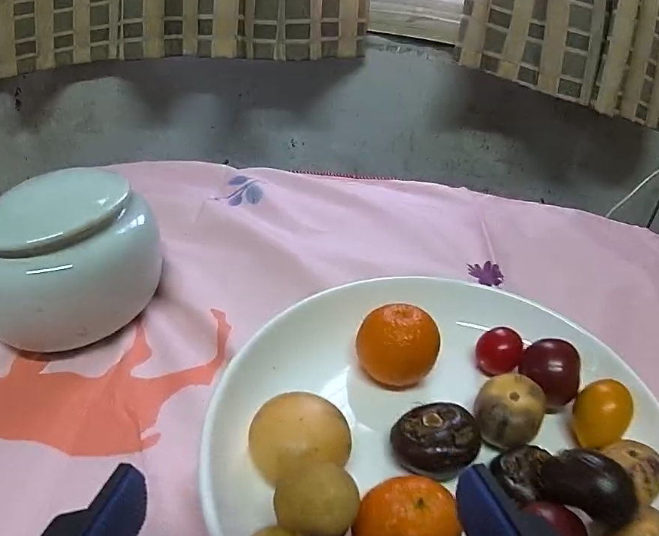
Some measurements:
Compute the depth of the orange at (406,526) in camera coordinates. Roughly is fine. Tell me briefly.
Depth: 0.15 m.
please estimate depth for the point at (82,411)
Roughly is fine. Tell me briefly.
About 0.22 m from the camera.
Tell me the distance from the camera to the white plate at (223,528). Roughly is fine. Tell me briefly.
0.15 m or so.
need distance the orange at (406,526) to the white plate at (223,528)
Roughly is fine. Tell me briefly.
roughly 0.07 m
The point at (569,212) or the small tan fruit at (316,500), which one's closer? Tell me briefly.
The small tan fruit at (316,500) is closest.
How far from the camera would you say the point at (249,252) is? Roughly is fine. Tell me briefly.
I'd say 0.34 m.
